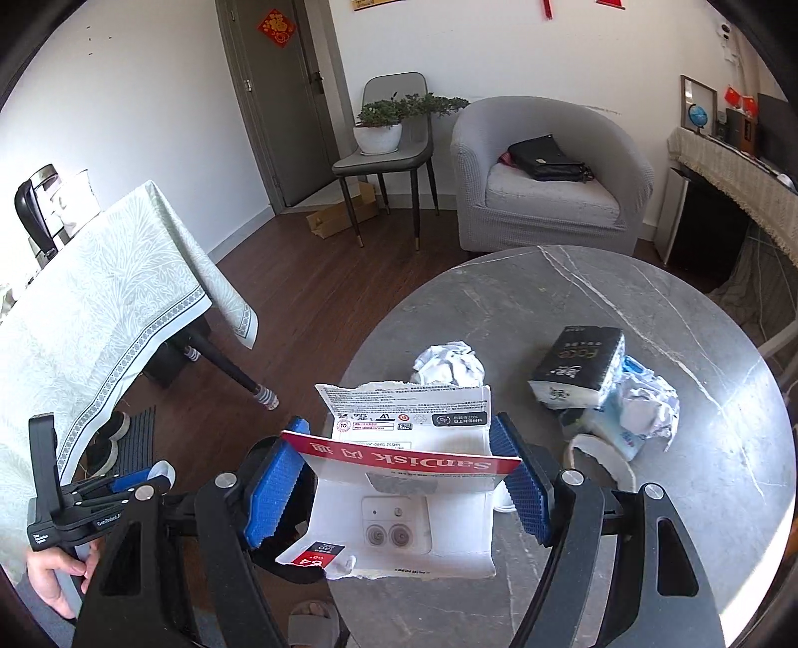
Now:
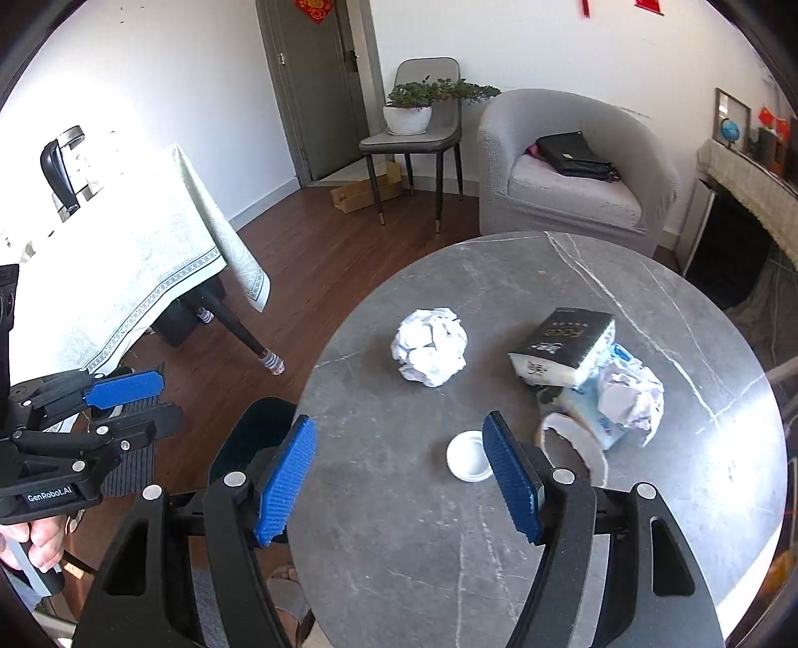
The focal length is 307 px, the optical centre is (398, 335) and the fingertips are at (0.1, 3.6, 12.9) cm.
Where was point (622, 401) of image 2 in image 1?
[644, 415]
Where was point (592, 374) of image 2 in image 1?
[610, 390]
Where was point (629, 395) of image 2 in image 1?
[650, 408]
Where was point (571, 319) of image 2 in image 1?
[582, 338]
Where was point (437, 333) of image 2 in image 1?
[457, 370]
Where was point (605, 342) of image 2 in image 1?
[618, 357]
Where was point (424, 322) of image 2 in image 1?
[441, 359]
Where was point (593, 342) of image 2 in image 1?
[609, 361]
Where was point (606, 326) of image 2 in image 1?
[618, 342]
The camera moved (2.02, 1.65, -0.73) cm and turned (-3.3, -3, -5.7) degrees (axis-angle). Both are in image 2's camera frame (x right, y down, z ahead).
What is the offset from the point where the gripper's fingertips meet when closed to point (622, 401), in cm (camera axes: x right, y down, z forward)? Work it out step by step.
In image 1: (644, 415)
Lens distortion: too large to triangulate
Depth by eye ≈ 13.5 cm
Right of the camera ≈ 12.6 cm
Down from the camera ≈ 3.7 cm
From the fingertips = (right, down, depth) − fingertips = (12.6, 3.7, 13.5) − (0.1, 3.6, 12.9) = (12.5, 0.1, 0.6) cm
Between the fingers? no
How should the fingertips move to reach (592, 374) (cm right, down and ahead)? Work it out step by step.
In image 1: (610, 390)
Lens distortion: too large to triangulate
Depth by eye ≈ 16.4 cm
Right of the camera ≈ 12.3 cm
Down from the camera ≈ 2.4 cm
From the fingertips = (right, down, depth) − fingertips = (12.3, 2.4, 16.4) − (0.1, 3.6, 12.9) = (12.2, -1.2, 3.5) cm
Between the fingers? no
